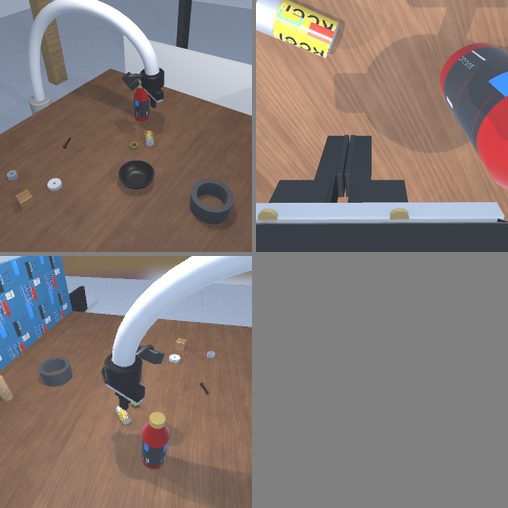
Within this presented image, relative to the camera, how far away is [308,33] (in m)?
0.166

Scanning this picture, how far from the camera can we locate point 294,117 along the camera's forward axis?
22.4 centimetres

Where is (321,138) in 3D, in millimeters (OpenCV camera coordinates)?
(-56, 11, 236)

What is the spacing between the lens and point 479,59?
16.9 centimetres

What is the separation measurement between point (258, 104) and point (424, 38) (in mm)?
145

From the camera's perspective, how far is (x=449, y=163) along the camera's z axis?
0.255 metres

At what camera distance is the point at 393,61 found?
20.3cm

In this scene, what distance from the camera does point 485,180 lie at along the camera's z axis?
26.7cm

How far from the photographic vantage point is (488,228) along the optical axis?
62 millimetres

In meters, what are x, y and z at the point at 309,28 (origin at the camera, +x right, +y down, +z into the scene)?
(-0.046, -0.062, 0.165)

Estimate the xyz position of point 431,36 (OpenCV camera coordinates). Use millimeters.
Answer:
(37, -67, 195)

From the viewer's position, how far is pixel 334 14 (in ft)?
0.606

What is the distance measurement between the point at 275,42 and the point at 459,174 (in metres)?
0.204

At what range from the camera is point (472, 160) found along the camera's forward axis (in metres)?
0.253
